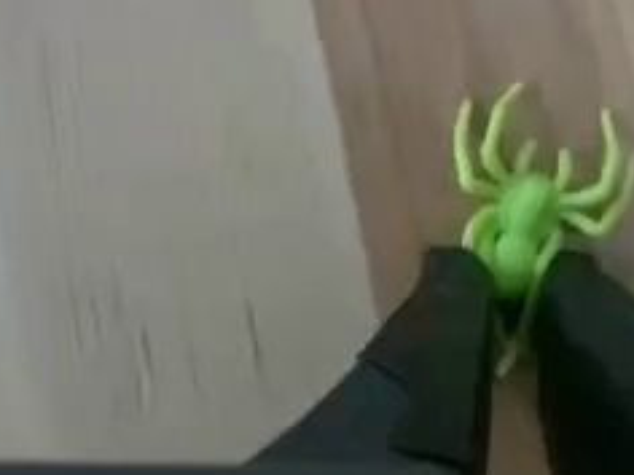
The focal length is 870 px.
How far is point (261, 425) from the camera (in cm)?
10.1
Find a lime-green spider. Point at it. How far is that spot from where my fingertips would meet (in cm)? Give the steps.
Where the fingertips would meet: at (516, 296), depth ≈ 11.0 cm
Lime-green spider: at (517, 229), depth ≈ 10.0 cm
Ahead = object depth − fingertip depth = 10.0 − 11.0 = -1.0 cm
Right of the fingertips ≈ -0.1 cm
Down from the fingertips ≈ -0.9 cm
Straight-line distance = √(ahead² + right² + down²) = √((-1.0)² + (-0.1)² + (-0.9)²) = 1.3 cm
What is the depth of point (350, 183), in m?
0.103
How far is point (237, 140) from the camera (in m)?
0.102
